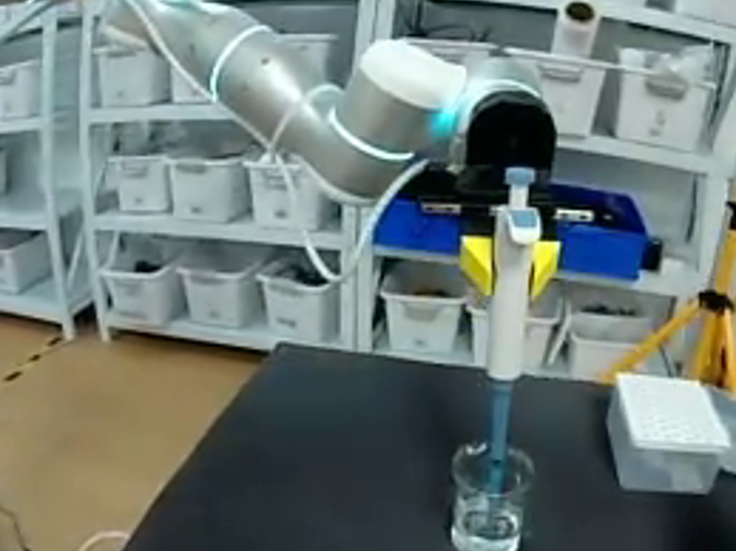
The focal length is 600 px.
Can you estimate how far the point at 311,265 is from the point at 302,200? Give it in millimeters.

417 mm

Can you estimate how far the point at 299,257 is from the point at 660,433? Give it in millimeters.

1966 mm

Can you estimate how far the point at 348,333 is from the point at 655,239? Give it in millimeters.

1090 mm

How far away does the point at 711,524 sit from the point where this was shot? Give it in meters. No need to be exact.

0.46 m

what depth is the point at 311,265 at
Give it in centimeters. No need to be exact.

235 cm

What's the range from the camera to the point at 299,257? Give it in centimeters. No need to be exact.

238 cm

